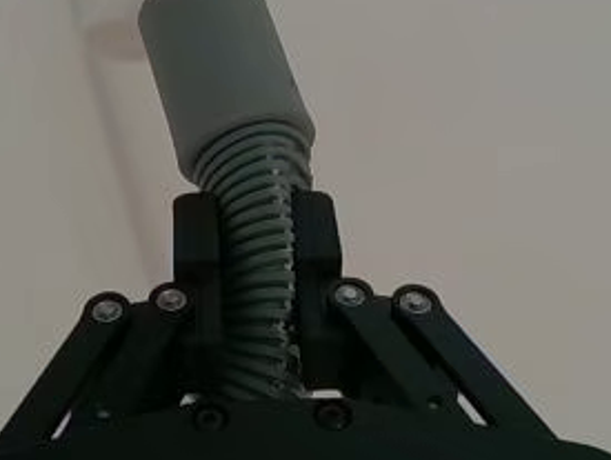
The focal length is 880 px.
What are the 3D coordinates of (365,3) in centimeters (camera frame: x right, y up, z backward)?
(3.6, 13.6, -51.8)

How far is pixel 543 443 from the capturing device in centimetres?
12.1

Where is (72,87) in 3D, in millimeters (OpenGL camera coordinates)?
(-114, 69, -413)

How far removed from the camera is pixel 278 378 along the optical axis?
0.158 meters

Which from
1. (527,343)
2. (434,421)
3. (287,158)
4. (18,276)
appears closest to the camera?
(434,421)

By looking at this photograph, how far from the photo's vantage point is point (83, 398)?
5.53 inches

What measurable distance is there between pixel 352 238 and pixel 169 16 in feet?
1.072

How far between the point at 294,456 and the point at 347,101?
0.408 m

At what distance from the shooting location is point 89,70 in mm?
434

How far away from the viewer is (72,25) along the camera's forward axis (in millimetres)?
431

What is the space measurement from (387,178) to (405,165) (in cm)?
1.2

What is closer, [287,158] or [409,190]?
[287,158]

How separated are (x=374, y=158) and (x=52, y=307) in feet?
0.718

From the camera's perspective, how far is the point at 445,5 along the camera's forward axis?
1.676ft

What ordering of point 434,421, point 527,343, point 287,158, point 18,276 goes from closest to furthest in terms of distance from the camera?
point 434,421 < point 287,158 < point 18,276 < point 527,343

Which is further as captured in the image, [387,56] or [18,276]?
[387,56]

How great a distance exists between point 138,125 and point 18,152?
11.1cm

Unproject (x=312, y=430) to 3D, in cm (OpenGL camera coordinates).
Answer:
(0.1, -2.6, -12.2)

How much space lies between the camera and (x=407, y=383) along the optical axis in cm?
14.3

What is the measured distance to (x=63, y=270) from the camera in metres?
0.364

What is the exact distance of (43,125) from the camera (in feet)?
1.255

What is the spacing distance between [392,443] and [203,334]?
4.5cm
